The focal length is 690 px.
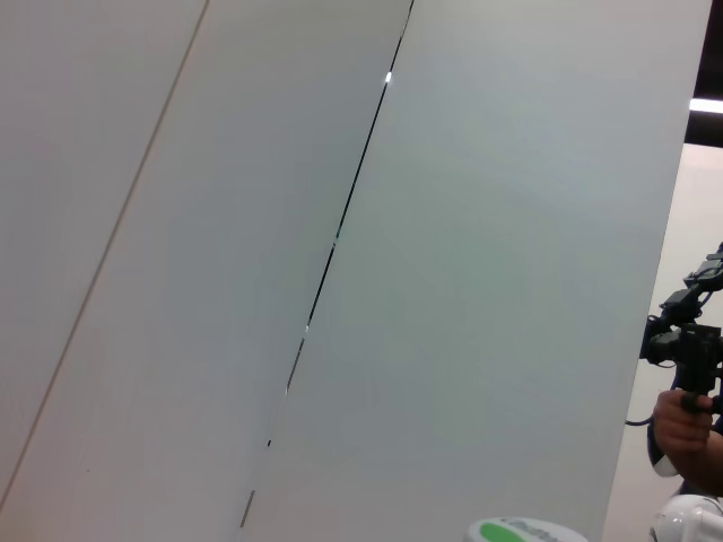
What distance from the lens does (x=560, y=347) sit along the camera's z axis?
813mm

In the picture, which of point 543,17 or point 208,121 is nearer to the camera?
point 208,121

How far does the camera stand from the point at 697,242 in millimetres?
2822

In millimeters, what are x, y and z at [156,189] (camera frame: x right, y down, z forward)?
(-154, -67, 542)

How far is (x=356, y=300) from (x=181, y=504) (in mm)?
318

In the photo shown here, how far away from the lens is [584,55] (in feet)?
2.95

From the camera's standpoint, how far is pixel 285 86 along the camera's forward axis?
689 mm

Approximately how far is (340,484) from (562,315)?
331 mm

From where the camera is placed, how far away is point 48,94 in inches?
16.83

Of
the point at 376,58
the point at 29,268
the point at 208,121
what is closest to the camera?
the point at 29,268

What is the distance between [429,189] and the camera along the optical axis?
34.96 inches

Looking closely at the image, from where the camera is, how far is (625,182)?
0.85 m

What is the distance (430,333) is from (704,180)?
2515 millimetres

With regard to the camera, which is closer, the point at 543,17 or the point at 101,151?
the point at 101,151

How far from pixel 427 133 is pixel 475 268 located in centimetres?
19.4

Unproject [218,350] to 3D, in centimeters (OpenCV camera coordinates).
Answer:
(-13.3, 7.6, 68.1)

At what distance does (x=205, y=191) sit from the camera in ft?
1.98

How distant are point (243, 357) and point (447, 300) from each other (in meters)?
0.27

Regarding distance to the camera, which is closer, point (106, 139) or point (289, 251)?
point (106, 139)

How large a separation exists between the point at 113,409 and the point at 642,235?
624 millimetres

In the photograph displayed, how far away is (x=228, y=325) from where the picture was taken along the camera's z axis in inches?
27.13

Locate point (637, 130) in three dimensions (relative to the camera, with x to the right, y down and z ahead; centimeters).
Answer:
(35.4, -17.9, 86.4)

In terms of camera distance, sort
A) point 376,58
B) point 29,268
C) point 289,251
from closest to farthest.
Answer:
point 29,268
point 289,251
point 376,58
